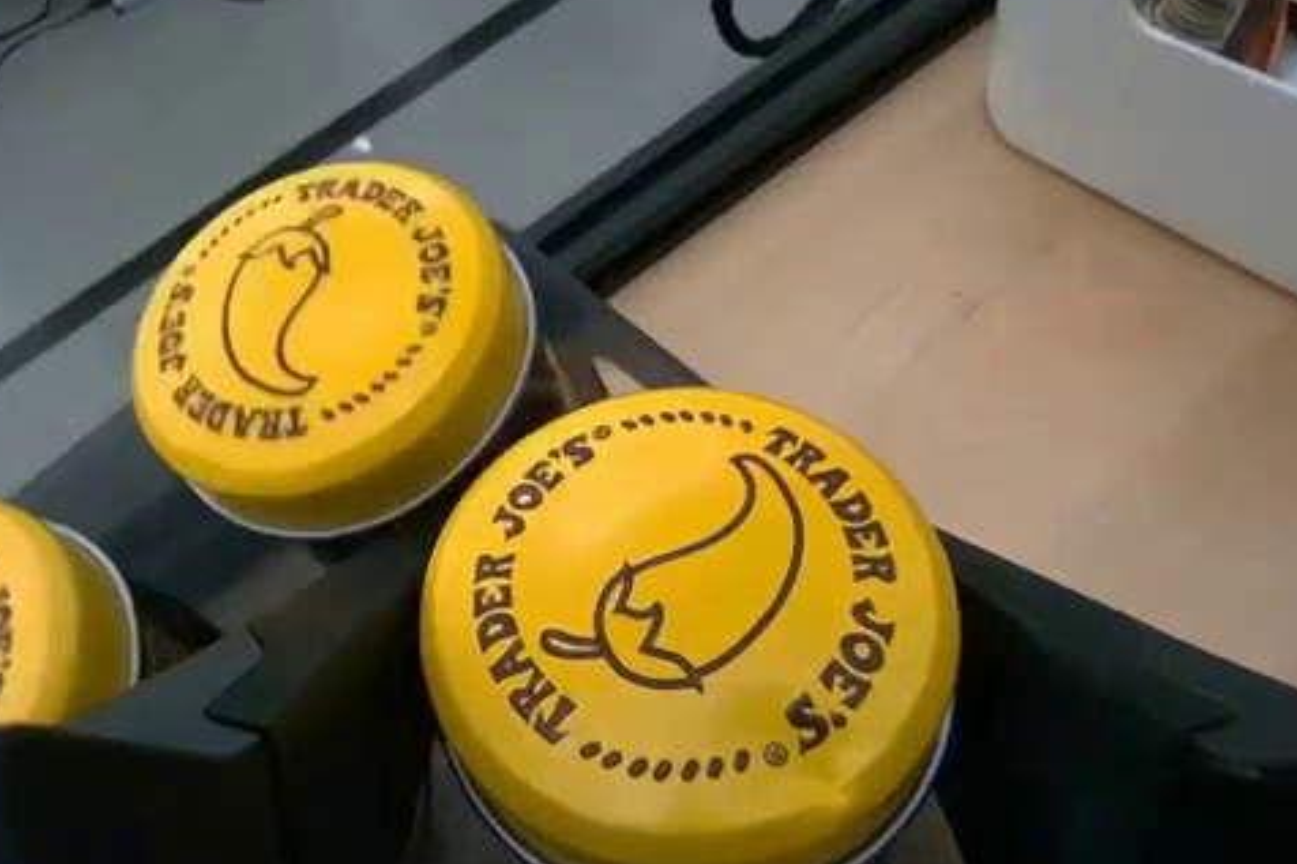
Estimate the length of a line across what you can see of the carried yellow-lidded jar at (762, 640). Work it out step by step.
Physical size ~ 4.5 cm
Opposite edges: (423, 640), (957, 640)
Apparent size = 957 - 423 = 534 px
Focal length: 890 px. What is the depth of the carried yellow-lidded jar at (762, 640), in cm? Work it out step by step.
Distance = focal length * physical size / apparent size = 890 * 4.5 / 534 = 7.5 cm
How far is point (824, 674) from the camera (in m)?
0.07
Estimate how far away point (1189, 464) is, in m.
0.18
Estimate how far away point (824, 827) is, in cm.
6.5
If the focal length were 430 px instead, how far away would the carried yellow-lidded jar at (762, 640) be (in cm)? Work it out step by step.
Distance = focal length * physical size / apparent size = 430 * 4.5 / 534 = 3.6 cm
